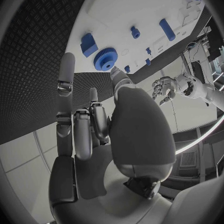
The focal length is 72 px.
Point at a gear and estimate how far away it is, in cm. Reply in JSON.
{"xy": [105, 59], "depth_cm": 14.3}
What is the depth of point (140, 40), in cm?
14.9
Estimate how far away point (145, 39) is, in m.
0.152
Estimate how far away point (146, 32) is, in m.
0.126
